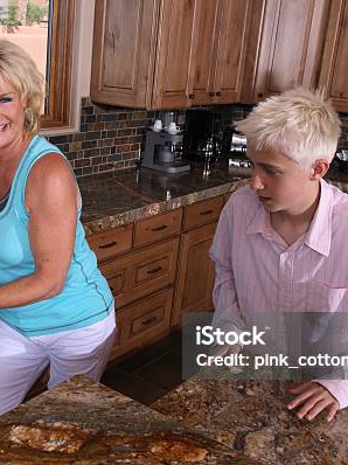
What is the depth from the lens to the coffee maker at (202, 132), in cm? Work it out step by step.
Opposite edges: (203, 108), (203, 162)
Real span across the line of sight ≈ 36.1 cm
Span in the image = 162 − 108 = 54 px
Focal length ≈ 630 px
Depth = focal length × real span ÷ span in the image = 630 × 36.1 ÷ 54 = 421.2 cm
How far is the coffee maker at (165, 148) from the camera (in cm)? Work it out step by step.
Opposite edges: (140, 163), (189, 163)
Real span across the line of sight ≈ 29.8 cm
Span in the image = 189 − 140 = 49 px
Depth = focal length × real span ÷ span in the image = 630 × 29.8 ÷ 49 = 383.1 cm
